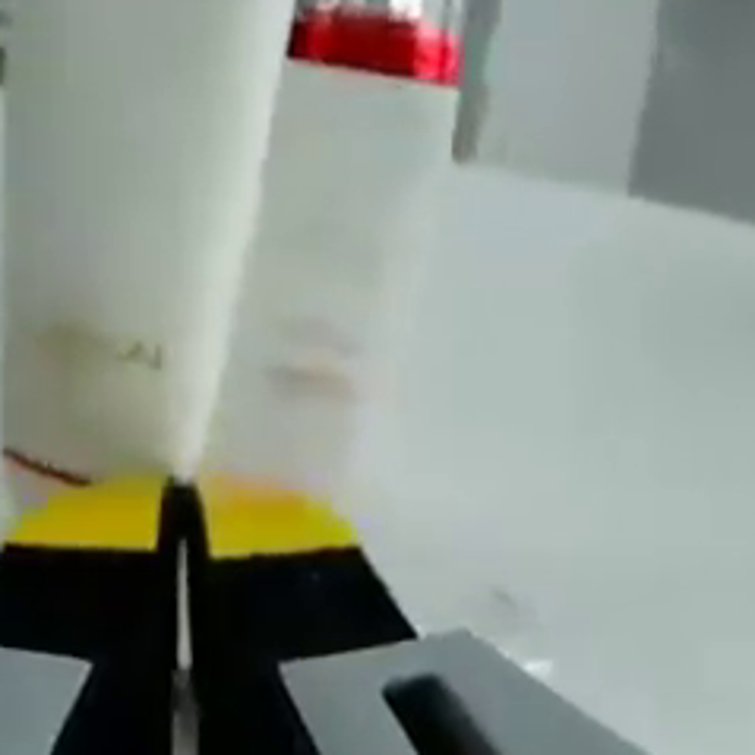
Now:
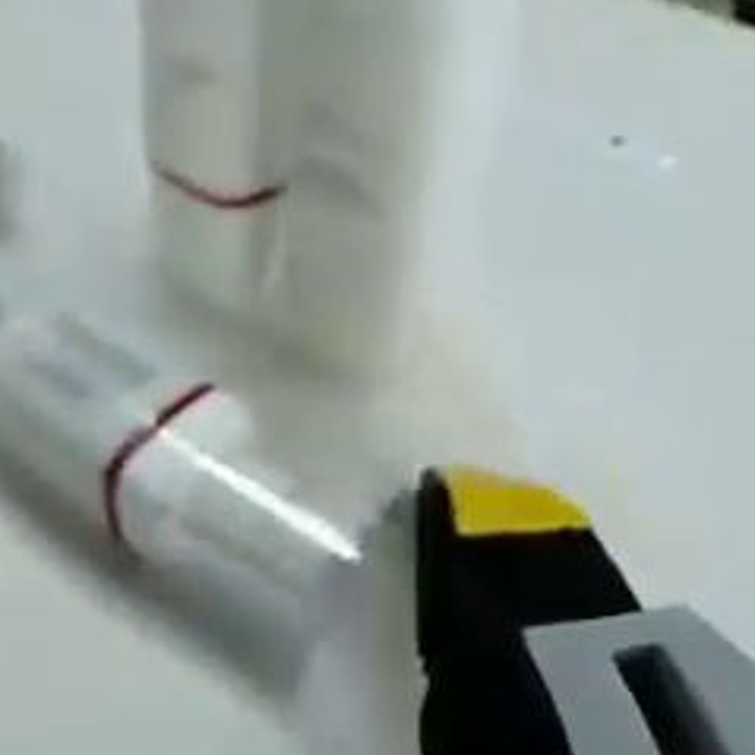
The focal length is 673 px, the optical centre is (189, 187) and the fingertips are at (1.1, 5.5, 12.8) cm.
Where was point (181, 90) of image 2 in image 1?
[114, 349]
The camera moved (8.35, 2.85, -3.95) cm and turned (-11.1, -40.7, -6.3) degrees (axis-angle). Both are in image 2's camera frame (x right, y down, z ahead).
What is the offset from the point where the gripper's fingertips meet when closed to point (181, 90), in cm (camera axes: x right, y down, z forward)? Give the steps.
In image 1: (114, 349)
Lens distortion: small
Corrected for the turn = (114, 349) rotated by (11.1, 40.7, 6.3) degrees = (629, 247)
Disparity in x = 629 − 181 = 448 px
Pixels from centre = 629 − 189 = 440 px
Depth = (focal length × move right − pixels from centre × move ahead) / disparity = (673 × 8.35 − 440 × (-3.95)) / 448 = (5619.55 − (-1738)) / 448 = 7357.55 / 448 = 16.4 cm
Right of the camera = (x − centre x) × depth / focal length = (181 − 189) × 16.4 / 673 = -0.2 cm
Down from the camera = (y − centre y) × depth / focal length = (90 − 187) × 16.4 / 673 = -2.4 cm
From the fingertips = (right, down, depth) − fingertips = (-0.2, -2.4, 16.4) − (1.1, 5.5, 12.8) = (-1.3, -7.9, 3.6) cm
Between the fingers? no
